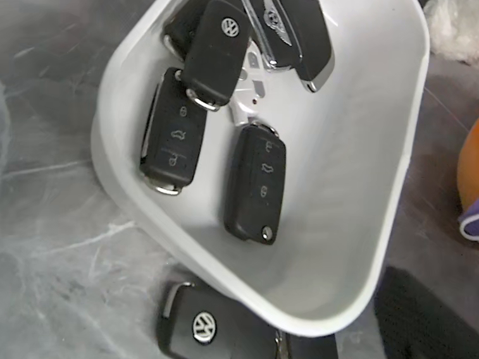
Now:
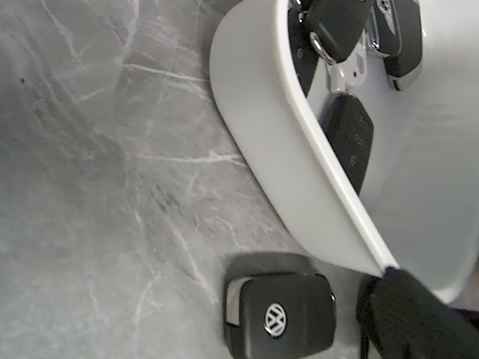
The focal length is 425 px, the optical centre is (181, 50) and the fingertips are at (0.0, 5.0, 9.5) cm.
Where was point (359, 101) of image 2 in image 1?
[266, 125]
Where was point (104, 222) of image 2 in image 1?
[5, 332]
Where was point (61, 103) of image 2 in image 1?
out of view
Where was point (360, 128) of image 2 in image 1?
[268, 156]
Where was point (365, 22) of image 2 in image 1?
[246, 53]
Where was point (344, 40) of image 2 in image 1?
[222, 85]
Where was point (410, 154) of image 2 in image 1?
[334, 153]
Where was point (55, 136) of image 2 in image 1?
out of view
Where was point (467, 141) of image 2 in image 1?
[377, 129]
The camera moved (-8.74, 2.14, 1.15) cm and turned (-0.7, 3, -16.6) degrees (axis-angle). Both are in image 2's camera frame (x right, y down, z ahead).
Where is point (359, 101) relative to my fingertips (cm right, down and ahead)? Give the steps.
Same point in image 1: (266, 125)
Lens distortion: small
Corrected for the turn = (266, 125) rotated by (0.7, -3, 16.6) degrees = (219, 137)
Parallax in x = 219 - 359 = -140 px
Pixels from centre = 219 - 181 = 38 px
Depth = (focal length * move right - pixels from centre * move ahead) / parallax = (425 * (-8.74) - 38 * 1.15) / (-140) = (-3714.5 - 43.7) / (-140) = -3758.2 / (-140) = 26.8 cm
Right of the camera ~ 11.3 cm
Down from the camera ~ 3.0 cm
Offset = (right, down, depth) - fingertips = (11.3, 3.0, 26.8) - (0.0, 5.0, 9.5) = (11.3, -2.0, 17.3) cm
If I closed now, would that point be between the fingertips? no
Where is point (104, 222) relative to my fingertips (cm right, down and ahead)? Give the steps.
Same point in image 1: (5, 332)
Lens distortion: small
Corrected for the turn = (5, 332) rotated by (0.7, -3, 16.6) degrees = (-95, 266)
Parallax in x = -95 - 104 = -199 px
Pixels from centre = -95 - 181 = -276 px
Depth = (focal length * move right - pixels from centre * move ahead) / parallax = (425 * (-8.74) - (-276) * 1.15) / (-199) = (-3714.5 - (-317.4)) / (-199) = -3397.1 / (-199) = 17.1 cm
Right of the camera ~ -3.1 cm
Down from the camera ~ 6.5 cm
Offset = (right, down, depth) - fingertips = (-3.1, 6.5, 17.1) - (0.0, 5.0, 9.5) = (-3.1, 1.5, 7.6) cm
If I closed now, would that point be between the fingertips? no
